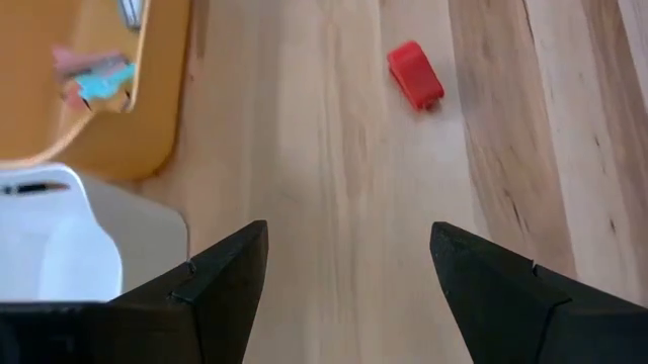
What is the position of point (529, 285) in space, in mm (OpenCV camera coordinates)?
(40, 20, 65)

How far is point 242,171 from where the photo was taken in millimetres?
221

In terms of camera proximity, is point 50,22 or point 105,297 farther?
point 50,22

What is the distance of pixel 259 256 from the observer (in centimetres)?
8.8

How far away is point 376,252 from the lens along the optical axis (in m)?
0.187

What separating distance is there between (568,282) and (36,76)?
1.178 feet

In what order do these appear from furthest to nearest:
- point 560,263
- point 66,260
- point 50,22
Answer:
point 50,22, point 66,260, point 560,263

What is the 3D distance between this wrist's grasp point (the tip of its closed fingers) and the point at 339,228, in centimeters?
8.6

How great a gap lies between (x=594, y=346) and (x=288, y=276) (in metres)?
0.163

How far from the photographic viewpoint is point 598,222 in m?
0.161

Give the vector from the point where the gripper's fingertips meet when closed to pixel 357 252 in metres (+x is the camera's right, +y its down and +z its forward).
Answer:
(0.008, 0.020, 0.080)

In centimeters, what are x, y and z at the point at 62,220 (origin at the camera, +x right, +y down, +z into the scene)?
(-19.3, 2.7, 23.7)

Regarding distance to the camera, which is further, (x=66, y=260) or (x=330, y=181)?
(x=66, y=260)

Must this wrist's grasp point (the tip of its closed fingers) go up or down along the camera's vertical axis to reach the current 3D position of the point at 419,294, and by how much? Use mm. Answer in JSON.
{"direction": "down", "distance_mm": 40}

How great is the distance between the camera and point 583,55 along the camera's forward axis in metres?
0.180

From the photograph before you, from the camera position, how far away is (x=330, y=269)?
0.191m

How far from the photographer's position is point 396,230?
0.612 ft

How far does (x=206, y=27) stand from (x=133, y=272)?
19.2 cm

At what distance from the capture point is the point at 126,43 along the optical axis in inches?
10.64

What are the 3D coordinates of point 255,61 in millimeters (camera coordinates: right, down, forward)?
(-51, -90, 238)

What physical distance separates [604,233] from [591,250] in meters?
0.011

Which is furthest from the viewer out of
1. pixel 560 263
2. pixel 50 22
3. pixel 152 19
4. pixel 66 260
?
pixel 50 22

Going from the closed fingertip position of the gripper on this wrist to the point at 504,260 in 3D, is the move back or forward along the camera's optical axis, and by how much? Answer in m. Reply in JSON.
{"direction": "back", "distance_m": 0.033}

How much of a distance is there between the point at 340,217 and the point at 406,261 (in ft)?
0.147

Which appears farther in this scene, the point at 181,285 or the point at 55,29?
the point at 55,29

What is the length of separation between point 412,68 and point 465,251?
129mm

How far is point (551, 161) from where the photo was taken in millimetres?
173
